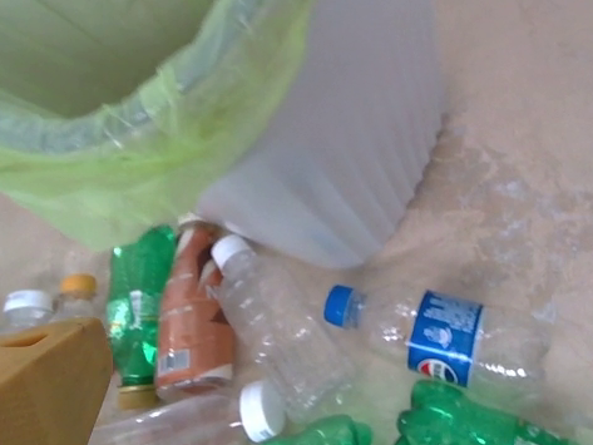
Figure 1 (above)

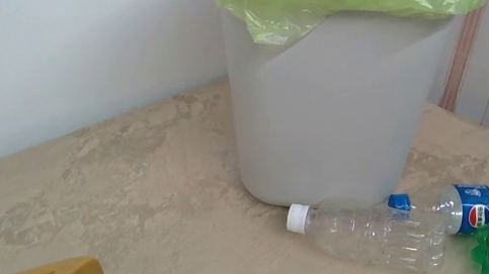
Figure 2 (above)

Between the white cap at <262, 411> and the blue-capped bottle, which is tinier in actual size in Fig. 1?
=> The white cap
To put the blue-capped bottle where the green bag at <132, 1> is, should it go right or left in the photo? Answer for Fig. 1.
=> Left
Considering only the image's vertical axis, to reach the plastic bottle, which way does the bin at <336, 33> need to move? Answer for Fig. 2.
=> Down
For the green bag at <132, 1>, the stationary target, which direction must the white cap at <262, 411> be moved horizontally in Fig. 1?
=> Left
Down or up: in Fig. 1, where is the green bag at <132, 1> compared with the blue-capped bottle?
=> Up
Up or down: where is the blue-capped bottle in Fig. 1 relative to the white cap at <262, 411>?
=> Up
